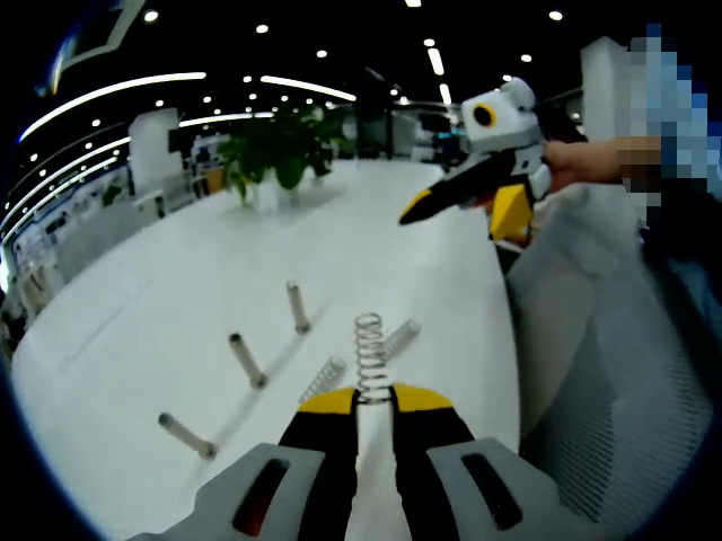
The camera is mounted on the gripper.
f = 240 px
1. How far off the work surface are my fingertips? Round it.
About 7 cm.
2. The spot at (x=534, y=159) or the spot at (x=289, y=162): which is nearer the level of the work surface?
The spot at (x=289, y=162).
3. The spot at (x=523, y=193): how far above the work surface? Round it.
About 15 cm.
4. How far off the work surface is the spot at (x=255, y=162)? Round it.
About 15 cm.
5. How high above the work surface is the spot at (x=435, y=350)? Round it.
About 0 cm.
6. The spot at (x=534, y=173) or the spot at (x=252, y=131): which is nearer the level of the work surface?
The spot at (x=534, y=173).
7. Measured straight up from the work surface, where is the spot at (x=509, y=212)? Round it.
About 13 cm.
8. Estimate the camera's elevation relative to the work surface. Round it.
About 18 cm.
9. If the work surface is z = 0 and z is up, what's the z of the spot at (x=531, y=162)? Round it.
About 18 cm.
